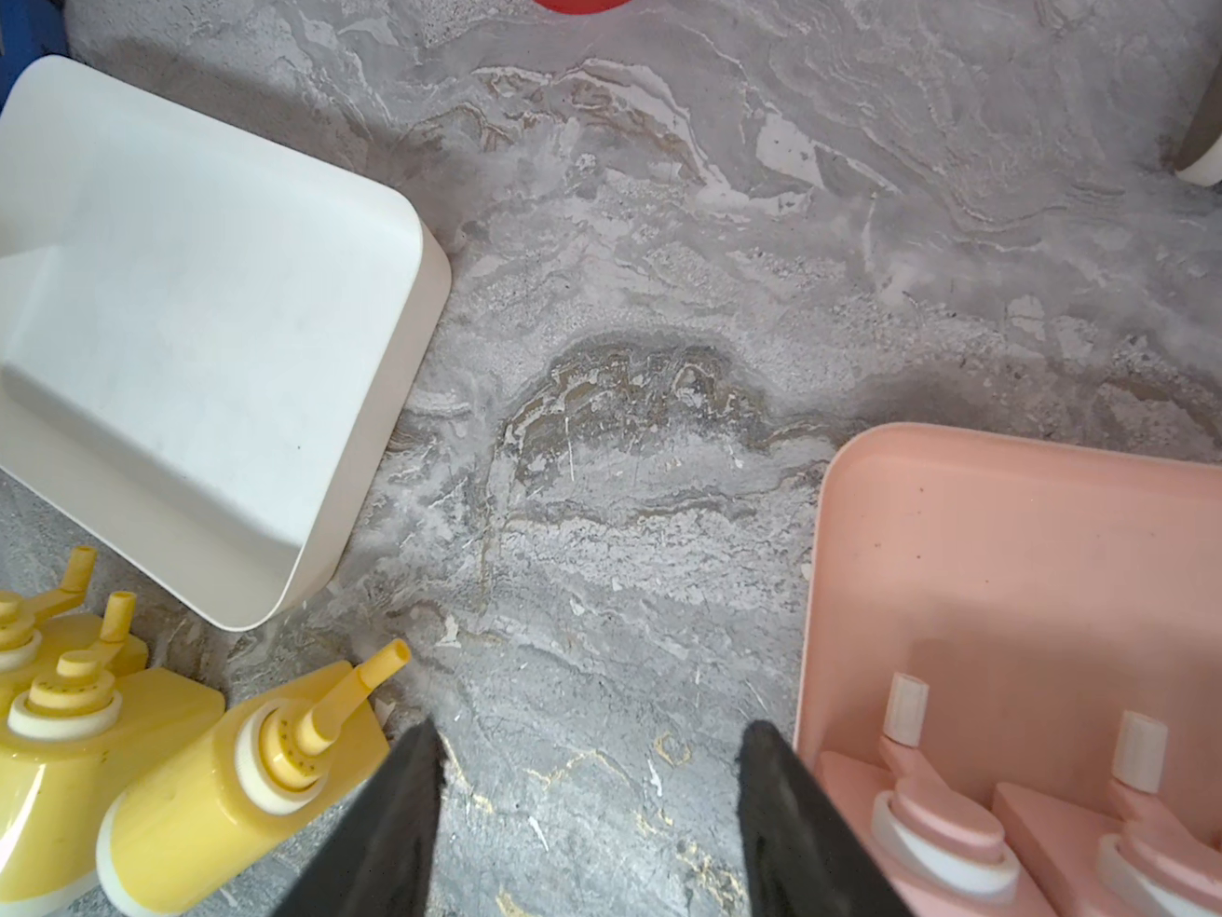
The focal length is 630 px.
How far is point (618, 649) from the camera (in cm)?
26.1
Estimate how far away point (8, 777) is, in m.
0.230
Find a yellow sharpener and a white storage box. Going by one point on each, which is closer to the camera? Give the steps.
Yellow sharpener: at (297, 745), depth: about 21.8 cm
White storage box: at (173, 357), depth: about 33.3 cm
Depths: 21.8 < 33.3
Closer: yellow sharpener
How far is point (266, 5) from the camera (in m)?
0.349
